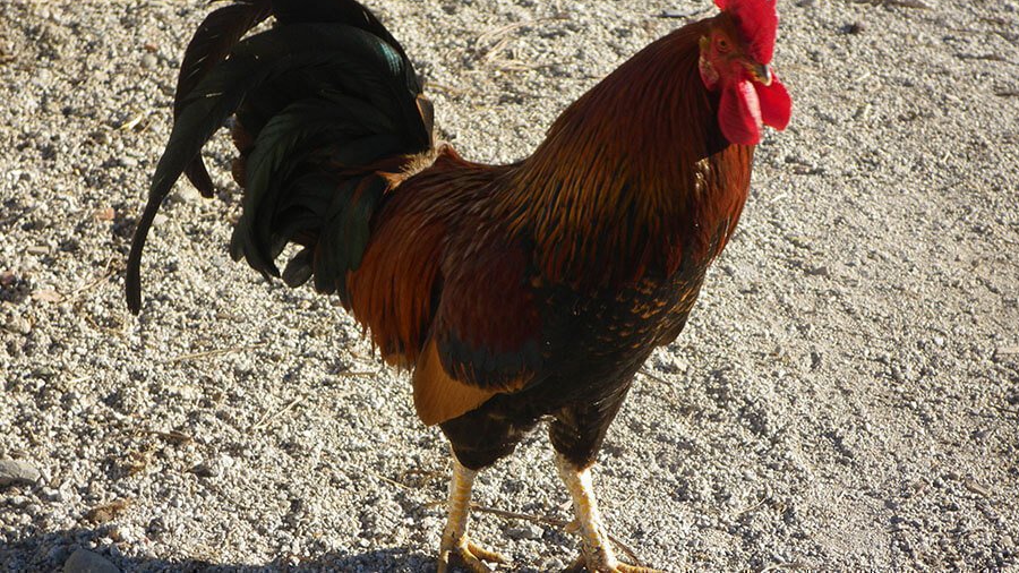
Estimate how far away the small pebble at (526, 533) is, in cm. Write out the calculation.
Opposite edges: (504, 531), (544, 532)
Real span: about 14.9 cm
Span in pixels = sqrt((544 - 504)^2 + (532 - 531)^2) = 40 px
Focal length: about 1100 px
Distance from the camera = focal length * real span / span in pixels = 1100 * 14.9 / 40 = 409.8 cm
